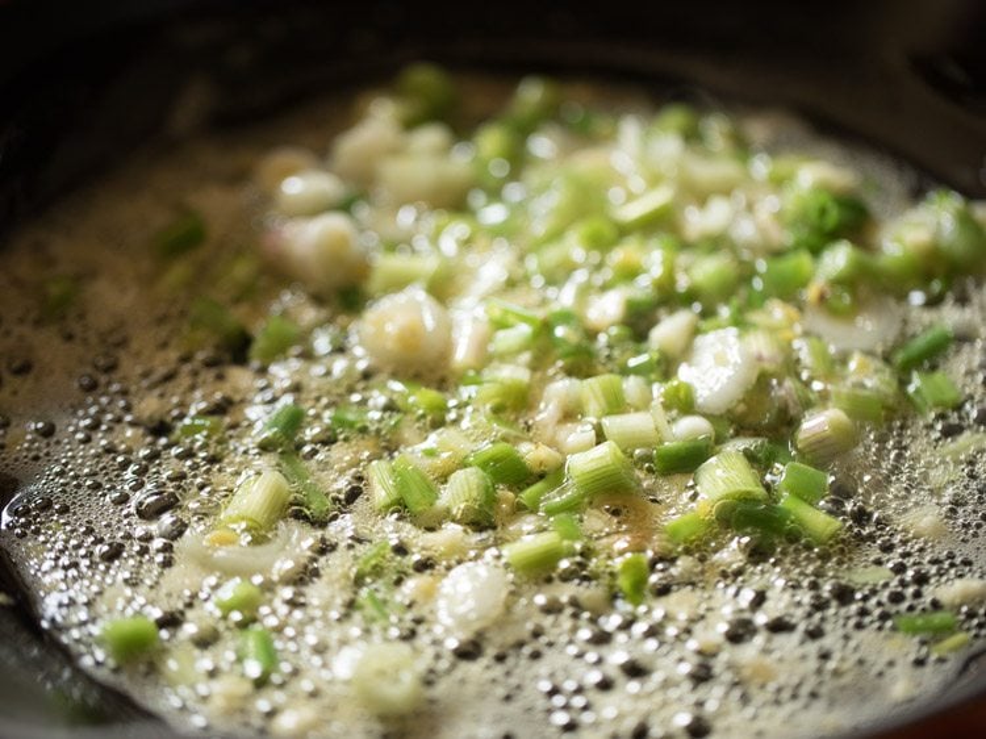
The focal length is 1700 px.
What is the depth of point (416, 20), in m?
0.303
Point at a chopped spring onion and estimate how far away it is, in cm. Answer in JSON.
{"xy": [728, 479], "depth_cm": 22.3}
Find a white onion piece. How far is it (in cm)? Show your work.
Location: (859, 326)
Opposite edges: (805, 328), (899, 324)
Span in the image = sqrt((899 - 805)^2 + (328 - 324)^2) = 94 px
Actual span ≈ 1.4 cm
Depth = focal length * actual span / span in the image = 1700 * 1.4 / 94 = 25.3 cm
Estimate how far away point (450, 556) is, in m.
0.219
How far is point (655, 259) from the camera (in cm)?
25.5
